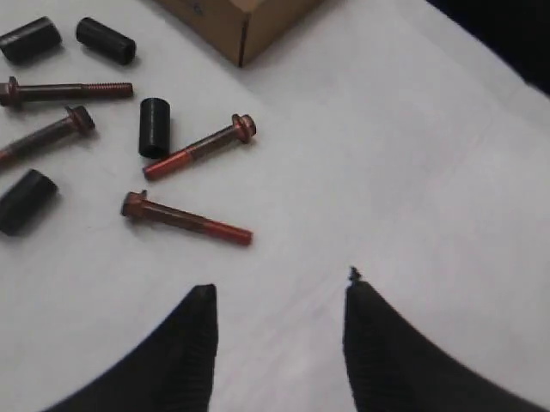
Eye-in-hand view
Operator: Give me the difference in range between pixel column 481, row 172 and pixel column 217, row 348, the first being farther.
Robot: 221 mm behind.
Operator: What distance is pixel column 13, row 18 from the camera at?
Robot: That's 304 mm.
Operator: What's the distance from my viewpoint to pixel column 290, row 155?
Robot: Pixel column 290, row 155 sits about 292 mm away.
